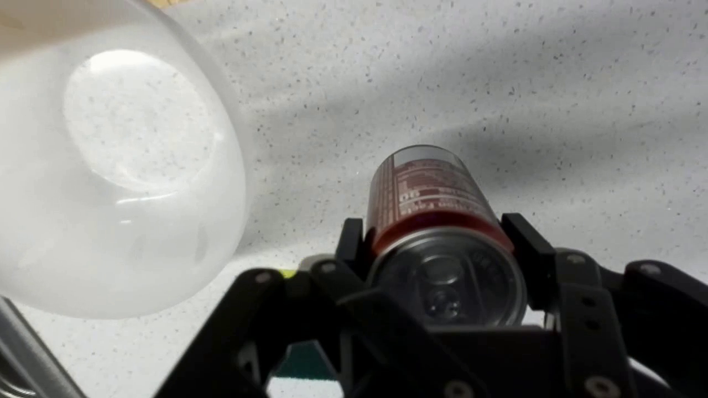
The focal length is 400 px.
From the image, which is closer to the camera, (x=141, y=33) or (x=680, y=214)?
(x=141, y=33)

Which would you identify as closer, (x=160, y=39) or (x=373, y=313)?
(x=373, y=313)

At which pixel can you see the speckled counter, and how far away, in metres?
(310,72), 0.276 metres

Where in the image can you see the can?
(428, 190)

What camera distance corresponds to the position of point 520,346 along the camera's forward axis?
8.8 centimetres

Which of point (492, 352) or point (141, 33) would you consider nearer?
point (492, 352)

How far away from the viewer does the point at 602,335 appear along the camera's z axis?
81mm

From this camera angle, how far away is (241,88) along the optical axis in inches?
11.05

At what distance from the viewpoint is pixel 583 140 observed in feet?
0.972

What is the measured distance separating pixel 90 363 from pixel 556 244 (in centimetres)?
44.3

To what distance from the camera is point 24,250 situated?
11.40 inches

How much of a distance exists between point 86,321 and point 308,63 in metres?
0.317

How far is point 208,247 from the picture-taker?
0.942ft

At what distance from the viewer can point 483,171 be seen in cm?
30.7

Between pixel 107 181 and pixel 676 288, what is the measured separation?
1.126ft

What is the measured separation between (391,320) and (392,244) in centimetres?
4.9

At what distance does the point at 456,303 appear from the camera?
0.138 m

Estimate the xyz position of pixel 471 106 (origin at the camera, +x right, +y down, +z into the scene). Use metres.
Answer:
(0.081, -0.062, 0.286)

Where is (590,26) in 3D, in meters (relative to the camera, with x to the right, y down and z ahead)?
(0.152, -0.110, 0.264)
